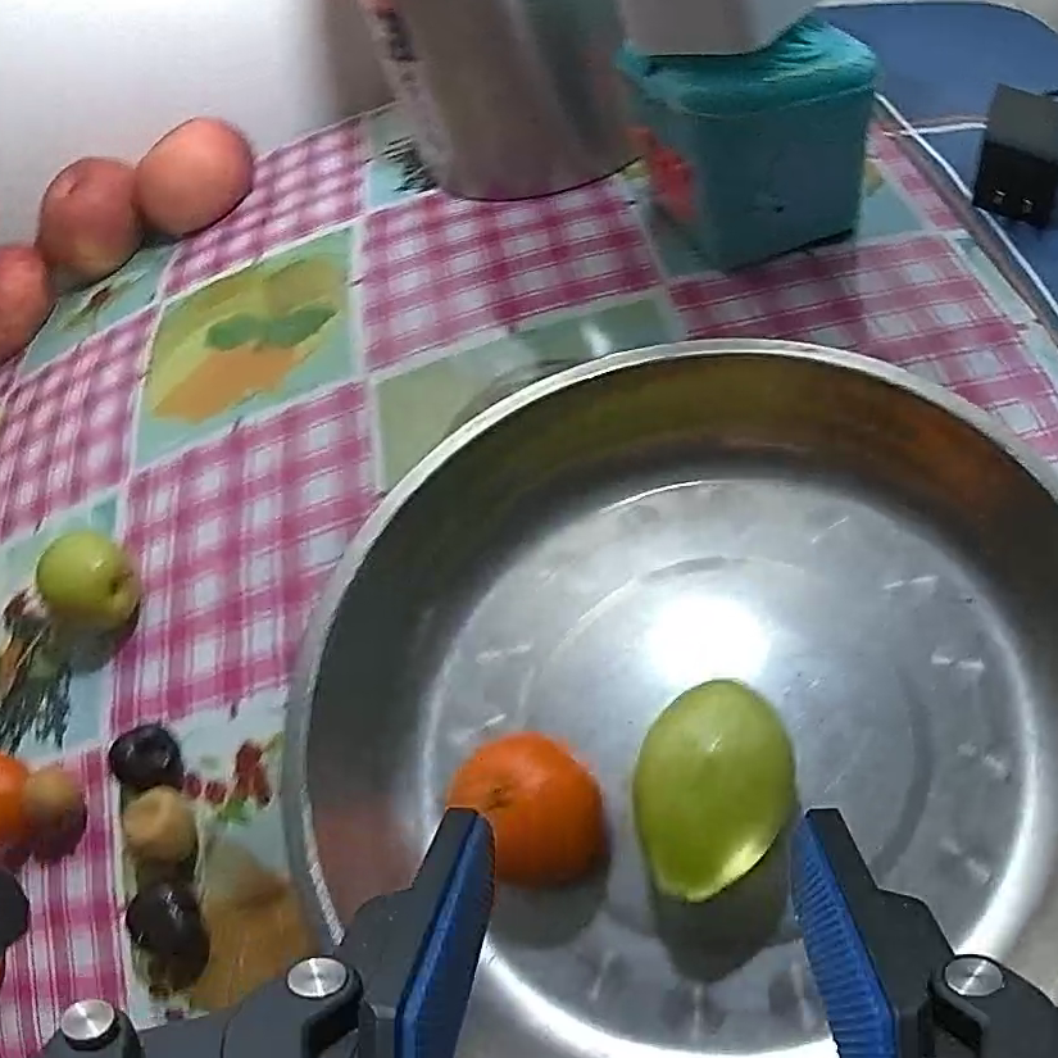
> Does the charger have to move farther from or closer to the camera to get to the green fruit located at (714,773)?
closer
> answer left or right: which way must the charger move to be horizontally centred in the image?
left
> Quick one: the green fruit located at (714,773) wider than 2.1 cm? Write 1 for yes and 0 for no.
1
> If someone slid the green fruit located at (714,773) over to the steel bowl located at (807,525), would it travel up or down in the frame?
up
